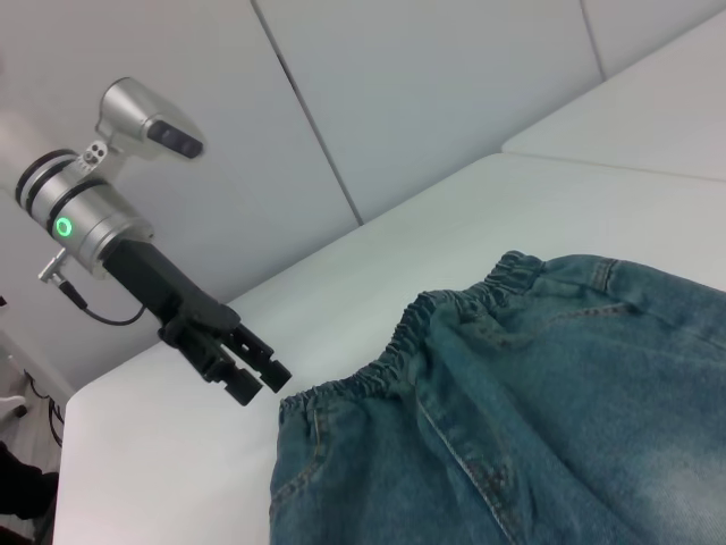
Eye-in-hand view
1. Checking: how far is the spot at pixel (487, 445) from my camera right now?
37.5 centimeters
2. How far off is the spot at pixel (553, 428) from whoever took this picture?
36.6 centimeters
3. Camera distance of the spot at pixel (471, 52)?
82.1 centimeters
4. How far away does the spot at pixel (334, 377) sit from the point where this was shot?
54.9 centimeters
